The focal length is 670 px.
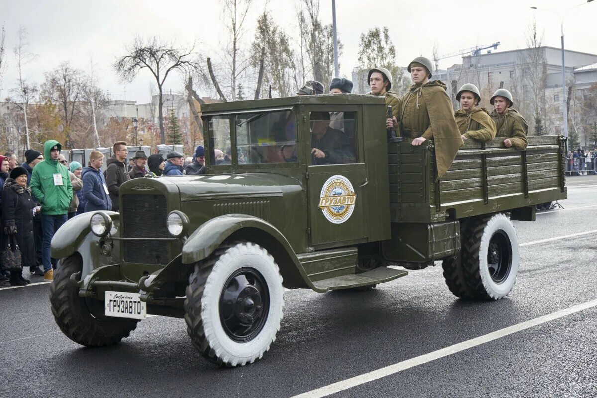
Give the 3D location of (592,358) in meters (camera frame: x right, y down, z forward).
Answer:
(2.16, 1.17, 4.93)

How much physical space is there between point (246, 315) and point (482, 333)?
6.94 feet

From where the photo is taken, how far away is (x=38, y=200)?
979cm

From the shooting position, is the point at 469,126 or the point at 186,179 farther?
the point at 469,126

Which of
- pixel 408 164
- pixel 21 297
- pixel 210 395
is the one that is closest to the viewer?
pixel 210 395

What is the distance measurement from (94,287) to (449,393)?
113 inches

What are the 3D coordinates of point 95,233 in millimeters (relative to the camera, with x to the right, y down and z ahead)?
(-1731, 290, 5715)

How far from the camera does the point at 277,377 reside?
4.68 m

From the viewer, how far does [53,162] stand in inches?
392

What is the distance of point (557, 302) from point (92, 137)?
6293 centimetres

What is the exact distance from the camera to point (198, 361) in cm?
518

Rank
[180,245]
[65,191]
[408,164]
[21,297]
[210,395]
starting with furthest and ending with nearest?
[65,191], [21,297], [408,164], [180,245], [210,395]

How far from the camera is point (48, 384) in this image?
4.72 meters

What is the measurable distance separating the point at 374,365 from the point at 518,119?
14.3ft

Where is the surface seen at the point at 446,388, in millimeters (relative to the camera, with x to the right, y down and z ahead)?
(954, 1224, 4328)

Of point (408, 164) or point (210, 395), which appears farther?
point (408, 164)

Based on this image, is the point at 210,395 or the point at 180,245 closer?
the point at 210,395

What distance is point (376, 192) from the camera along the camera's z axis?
255 inches

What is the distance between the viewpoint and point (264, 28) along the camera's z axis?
1323 inches

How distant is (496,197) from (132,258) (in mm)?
3957

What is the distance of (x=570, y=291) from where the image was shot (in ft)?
23.9

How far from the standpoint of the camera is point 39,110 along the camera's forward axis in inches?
2045

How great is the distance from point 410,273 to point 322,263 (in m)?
3.46
